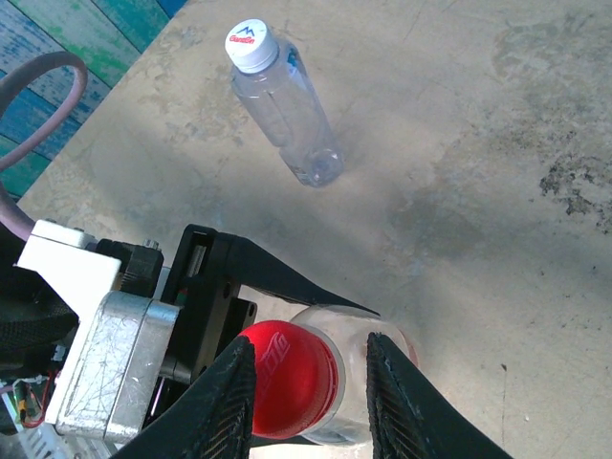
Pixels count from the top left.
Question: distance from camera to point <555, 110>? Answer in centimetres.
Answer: 34.5 centimetres.

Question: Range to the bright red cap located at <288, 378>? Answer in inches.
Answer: 4.1 inches.

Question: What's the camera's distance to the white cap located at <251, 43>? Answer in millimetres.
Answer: 243 millimetres.

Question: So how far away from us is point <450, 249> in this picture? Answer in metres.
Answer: 0.335 metres.

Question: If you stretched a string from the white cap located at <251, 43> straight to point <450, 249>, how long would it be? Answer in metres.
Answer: 0.234 metres.

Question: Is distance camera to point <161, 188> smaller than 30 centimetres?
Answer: No.

